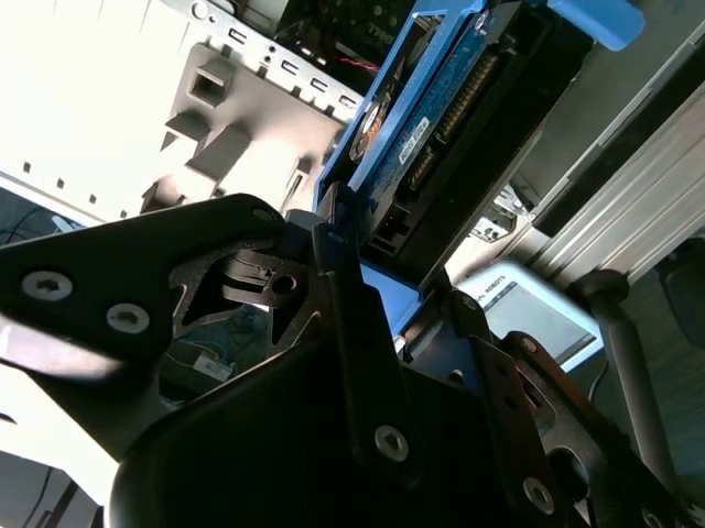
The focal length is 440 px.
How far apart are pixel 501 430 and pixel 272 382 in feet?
0.144

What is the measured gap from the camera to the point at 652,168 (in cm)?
49.2

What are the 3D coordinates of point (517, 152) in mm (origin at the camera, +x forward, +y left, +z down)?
(121, -47, -31)

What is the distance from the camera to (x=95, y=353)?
0.063 meters

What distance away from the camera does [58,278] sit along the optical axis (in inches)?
2.73

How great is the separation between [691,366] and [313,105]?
6.471ft

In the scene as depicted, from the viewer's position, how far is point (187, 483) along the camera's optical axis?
55mm

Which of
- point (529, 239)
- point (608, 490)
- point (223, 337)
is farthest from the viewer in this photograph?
point (223, 337)

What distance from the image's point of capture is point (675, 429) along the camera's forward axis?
1926mm

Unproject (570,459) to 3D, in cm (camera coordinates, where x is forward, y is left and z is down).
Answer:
(10.3, -5.2, 4.7)

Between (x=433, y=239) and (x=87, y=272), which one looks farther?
(x=433, y=239)

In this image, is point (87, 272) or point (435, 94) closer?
point (87, 272)

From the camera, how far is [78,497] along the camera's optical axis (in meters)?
0.917

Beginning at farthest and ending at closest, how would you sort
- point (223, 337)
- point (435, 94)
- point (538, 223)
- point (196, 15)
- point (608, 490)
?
1. point (223, 337)
2. point (538, 223)
3. point (196, 15)
4. point (435, 94)
5. point (608, 490)

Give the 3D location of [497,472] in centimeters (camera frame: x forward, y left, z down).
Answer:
(7.4, -2.5, 3.6)

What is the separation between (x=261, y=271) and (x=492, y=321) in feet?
1.715

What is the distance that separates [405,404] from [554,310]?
555 mm

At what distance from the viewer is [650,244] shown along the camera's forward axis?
0.544 meters

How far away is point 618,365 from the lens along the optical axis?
521 mm

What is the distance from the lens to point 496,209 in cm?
38.8

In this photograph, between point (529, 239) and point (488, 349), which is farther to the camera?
point (529, 239)

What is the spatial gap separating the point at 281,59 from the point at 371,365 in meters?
0.260

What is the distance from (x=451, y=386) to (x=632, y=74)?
1.094 feet
